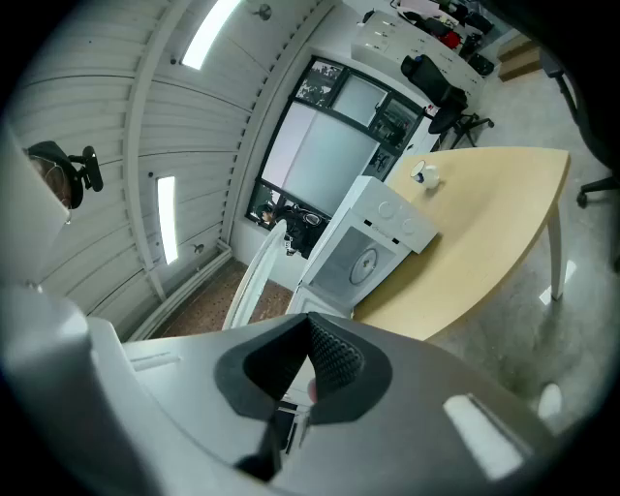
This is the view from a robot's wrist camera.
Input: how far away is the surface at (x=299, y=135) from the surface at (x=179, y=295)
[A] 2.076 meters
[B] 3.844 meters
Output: [B]
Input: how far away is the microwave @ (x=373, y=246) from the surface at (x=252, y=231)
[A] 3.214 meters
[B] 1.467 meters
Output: [A]
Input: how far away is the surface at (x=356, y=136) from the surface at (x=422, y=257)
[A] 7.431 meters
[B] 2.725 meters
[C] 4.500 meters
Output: [B]
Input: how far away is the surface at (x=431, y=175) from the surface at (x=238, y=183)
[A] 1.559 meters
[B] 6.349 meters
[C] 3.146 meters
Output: [C]
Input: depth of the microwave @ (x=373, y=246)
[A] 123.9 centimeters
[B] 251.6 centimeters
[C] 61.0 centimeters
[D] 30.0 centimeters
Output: [C]
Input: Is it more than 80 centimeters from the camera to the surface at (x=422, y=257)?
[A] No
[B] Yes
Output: [A]
